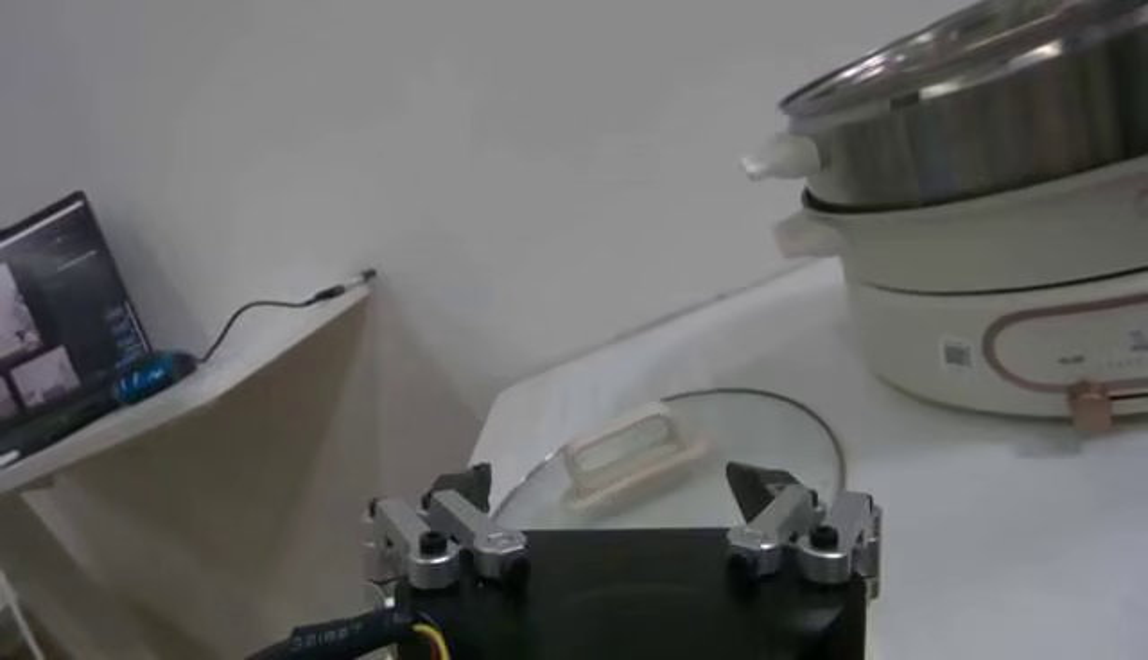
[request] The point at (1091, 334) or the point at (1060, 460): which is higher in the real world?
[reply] point at (1091, 334)
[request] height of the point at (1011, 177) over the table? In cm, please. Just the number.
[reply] 15.7
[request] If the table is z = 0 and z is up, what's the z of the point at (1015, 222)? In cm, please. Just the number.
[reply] 13.4
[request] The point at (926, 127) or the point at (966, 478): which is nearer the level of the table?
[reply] point at (966, 478)
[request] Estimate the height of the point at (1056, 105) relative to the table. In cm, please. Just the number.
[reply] 18.5
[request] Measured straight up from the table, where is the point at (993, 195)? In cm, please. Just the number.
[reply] 15.1
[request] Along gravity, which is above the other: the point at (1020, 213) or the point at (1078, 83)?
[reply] point at (1078, 83)
